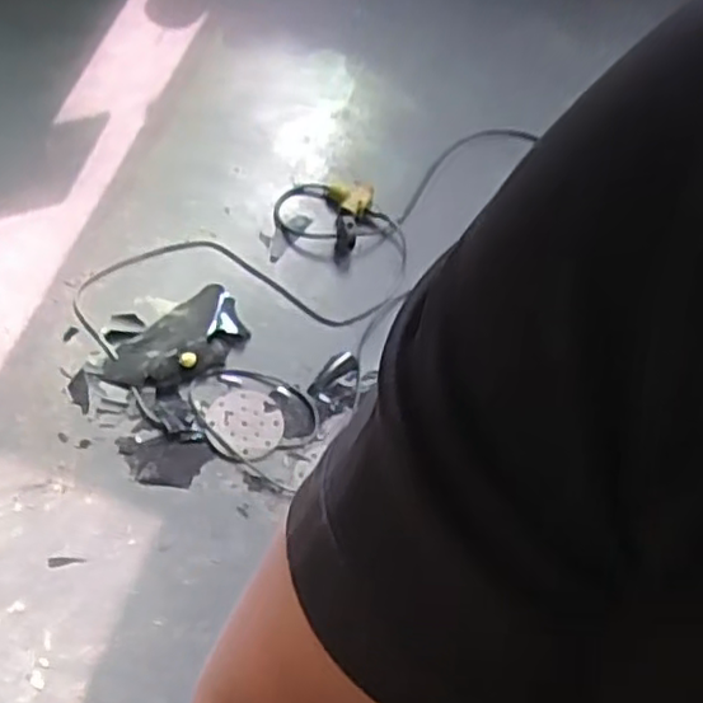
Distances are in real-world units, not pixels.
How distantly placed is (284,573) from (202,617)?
1.116 metres

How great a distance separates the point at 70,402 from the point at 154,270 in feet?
1.132

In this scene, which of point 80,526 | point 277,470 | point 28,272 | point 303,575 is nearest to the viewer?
point 303,575

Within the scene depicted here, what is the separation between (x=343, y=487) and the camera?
237 millimetres

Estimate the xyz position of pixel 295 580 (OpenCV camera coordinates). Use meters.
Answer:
(-0.017, 0.070, 0.240)

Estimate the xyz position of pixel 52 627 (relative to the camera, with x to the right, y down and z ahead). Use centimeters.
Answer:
(-49.2, 45.2, 121.5)

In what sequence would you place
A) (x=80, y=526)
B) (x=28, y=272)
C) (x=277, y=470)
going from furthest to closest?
(x=28, y=272) → (x=277, y=470) → (x=80, y=526)

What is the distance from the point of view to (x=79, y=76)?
1.854 meters

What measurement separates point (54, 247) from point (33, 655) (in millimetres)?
877

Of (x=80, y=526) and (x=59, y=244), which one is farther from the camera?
(x=59, y=244)

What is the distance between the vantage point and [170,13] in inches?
86.61

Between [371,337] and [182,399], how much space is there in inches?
15.18

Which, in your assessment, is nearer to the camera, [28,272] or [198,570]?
[198,570]

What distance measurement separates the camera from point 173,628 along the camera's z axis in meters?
1.259

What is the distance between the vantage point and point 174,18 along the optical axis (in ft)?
7.230

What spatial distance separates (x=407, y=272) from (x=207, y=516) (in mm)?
623

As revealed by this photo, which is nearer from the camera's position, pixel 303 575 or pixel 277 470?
pixel 303 575

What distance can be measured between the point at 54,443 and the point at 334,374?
54.4 cm

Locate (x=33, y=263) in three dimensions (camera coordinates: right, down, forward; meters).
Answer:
(-0.670, -0.189, 1.668)

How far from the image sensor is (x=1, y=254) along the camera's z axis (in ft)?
5.442

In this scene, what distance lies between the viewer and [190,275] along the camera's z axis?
1.646m

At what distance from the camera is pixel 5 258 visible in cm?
165.9

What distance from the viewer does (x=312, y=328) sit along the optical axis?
5.300ft
